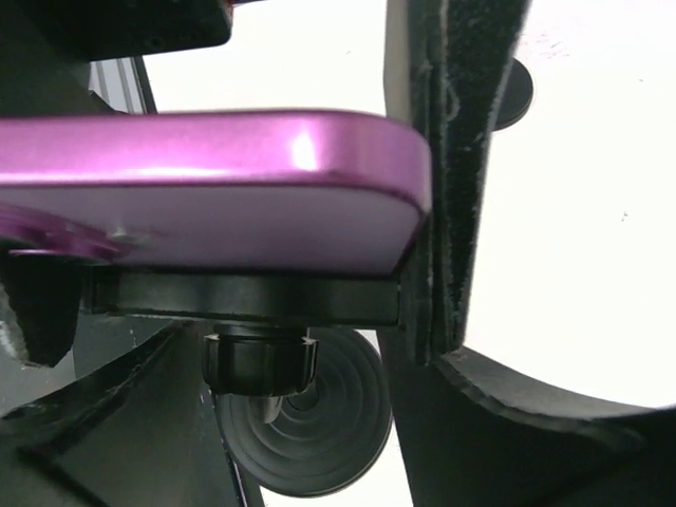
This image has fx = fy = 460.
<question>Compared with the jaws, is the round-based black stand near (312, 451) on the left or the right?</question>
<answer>right</answer>
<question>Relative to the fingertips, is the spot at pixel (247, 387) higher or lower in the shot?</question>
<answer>lower</answer>
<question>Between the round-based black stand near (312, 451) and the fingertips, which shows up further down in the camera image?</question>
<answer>the round-based black stand near (312, 451)</answer>
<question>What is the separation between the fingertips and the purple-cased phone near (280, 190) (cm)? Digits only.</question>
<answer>11.0</answer>
